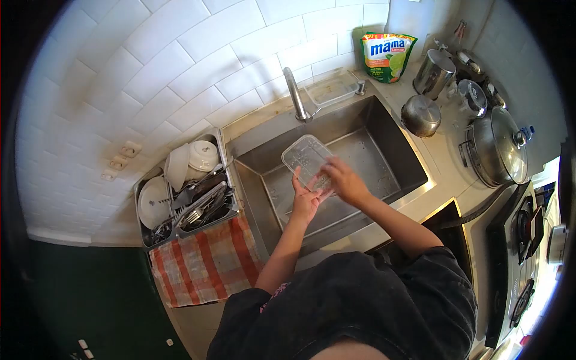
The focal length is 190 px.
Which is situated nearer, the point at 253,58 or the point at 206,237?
the point at 253,58

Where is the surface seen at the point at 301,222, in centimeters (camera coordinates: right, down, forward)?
(2.5, 9.2, 44.7)

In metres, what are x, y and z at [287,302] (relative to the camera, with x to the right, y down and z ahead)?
(-0.005, 0.175, 0.235)

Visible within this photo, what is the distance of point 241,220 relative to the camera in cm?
55.5

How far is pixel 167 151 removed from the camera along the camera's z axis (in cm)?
58.7

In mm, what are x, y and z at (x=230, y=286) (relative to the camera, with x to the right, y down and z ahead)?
(-201, 338, 521)

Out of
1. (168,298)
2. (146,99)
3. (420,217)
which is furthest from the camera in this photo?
(168,298)

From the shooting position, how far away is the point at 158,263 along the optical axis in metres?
0.590

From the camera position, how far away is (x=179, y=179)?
50.2 cm

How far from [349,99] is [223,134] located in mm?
469

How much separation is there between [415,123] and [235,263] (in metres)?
0.733

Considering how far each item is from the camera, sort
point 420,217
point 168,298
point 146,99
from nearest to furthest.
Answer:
point 146,99 → point 420,217 → point 168,298

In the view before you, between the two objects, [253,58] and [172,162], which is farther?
[172,162]

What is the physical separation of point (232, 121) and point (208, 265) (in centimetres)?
52.0

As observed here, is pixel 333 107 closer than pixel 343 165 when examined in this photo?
No

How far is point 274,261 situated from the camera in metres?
0.413

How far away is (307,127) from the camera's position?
0.606 metres

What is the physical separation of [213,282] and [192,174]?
0.377m

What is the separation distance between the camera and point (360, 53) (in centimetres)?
50.4

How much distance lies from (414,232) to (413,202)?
0.188m

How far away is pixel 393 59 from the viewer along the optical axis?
45.4 centimetres

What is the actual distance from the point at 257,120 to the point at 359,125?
449 millimetres

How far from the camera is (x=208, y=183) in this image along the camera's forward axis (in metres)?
0.515
